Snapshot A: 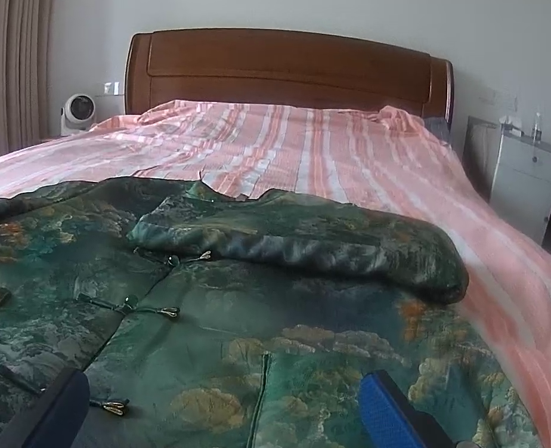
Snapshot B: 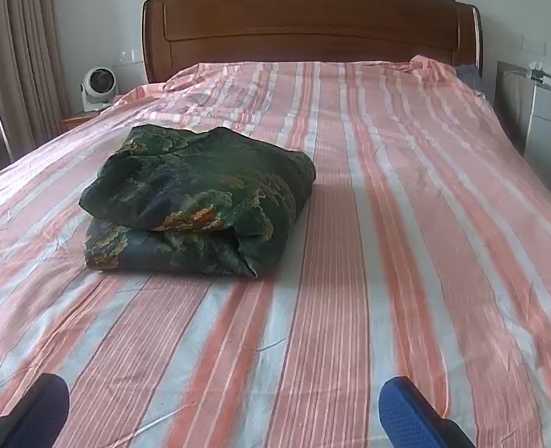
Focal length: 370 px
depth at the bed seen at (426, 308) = 0.4m.
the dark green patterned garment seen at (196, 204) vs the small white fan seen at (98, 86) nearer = The dark green patterned garment.
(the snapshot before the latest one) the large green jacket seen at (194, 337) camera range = 0.2m.
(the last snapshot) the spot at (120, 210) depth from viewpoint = 0.4m.
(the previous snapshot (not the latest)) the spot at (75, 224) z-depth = 0.4m.
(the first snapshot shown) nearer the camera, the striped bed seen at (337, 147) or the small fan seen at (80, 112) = The striped bed.
